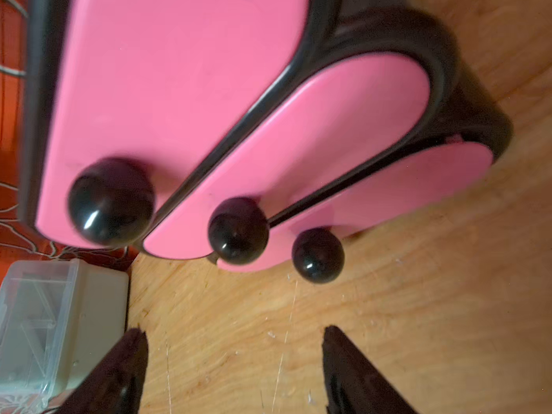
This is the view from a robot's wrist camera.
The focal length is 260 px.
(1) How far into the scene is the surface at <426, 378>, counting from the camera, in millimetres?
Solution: I'd say 147 millimetres.
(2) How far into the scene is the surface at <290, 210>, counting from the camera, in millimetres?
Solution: I'd say 148 millimetres.
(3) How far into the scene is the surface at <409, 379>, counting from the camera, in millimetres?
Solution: I'd say 152 millimetres.
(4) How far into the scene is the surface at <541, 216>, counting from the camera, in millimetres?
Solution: I'd say 132 millimetres.
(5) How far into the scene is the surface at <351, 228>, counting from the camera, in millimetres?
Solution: I'd say 171 millimetres.
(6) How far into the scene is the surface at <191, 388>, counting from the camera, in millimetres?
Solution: I'd say 291 millimetres.
